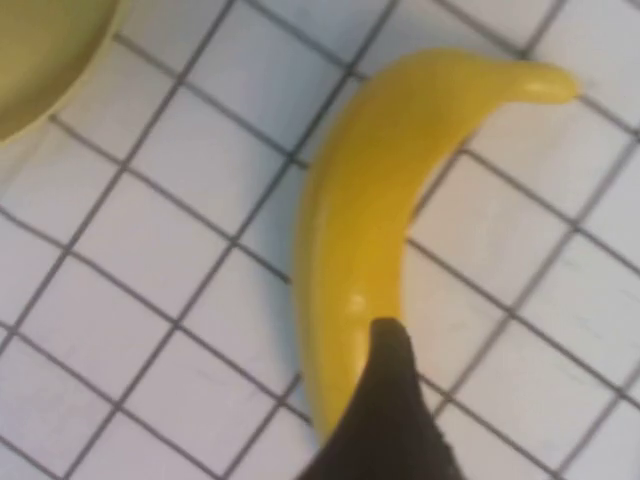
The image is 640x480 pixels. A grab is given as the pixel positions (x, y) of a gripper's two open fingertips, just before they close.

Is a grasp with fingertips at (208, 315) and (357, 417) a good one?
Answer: No

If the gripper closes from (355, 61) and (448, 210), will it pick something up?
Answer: Yes

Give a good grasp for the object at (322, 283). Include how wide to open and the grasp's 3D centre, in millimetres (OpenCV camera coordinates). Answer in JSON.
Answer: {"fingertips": [[296, 135], [442, 251]], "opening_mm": 71, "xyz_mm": [19, -23, 231]}

